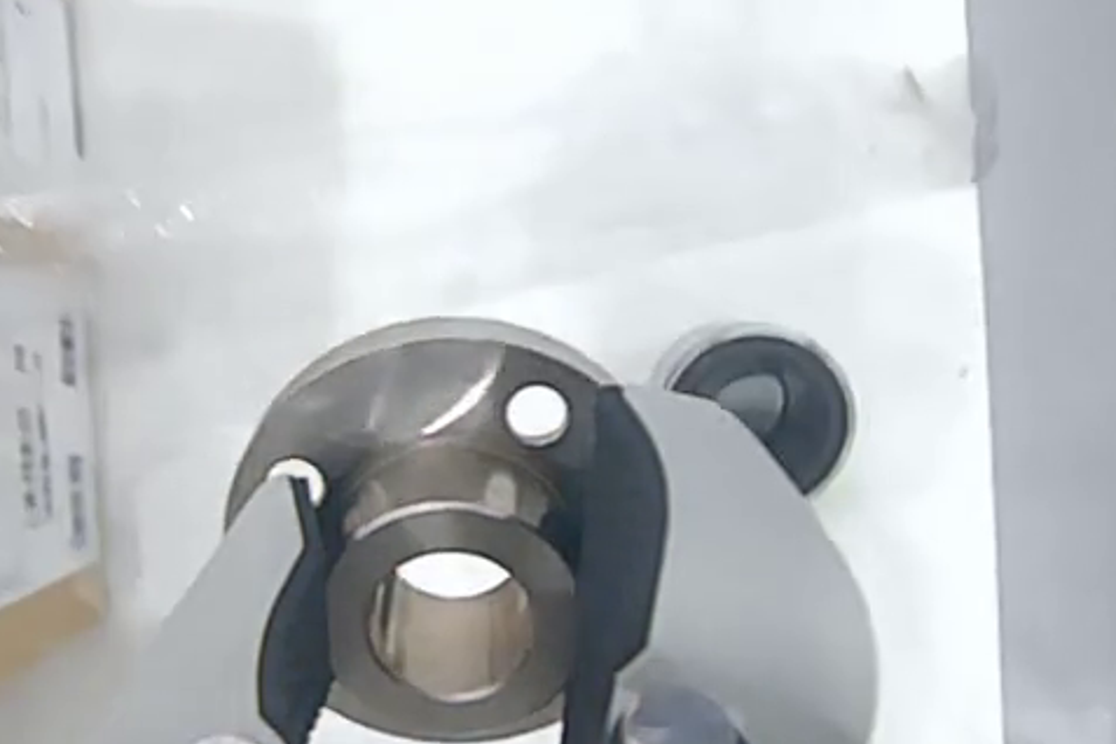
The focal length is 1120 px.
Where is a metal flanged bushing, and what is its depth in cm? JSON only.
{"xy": [436, 441], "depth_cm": 12.8}
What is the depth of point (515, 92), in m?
0.359
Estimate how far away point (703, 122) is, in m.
0.351
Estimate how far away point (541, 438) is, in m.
0.127
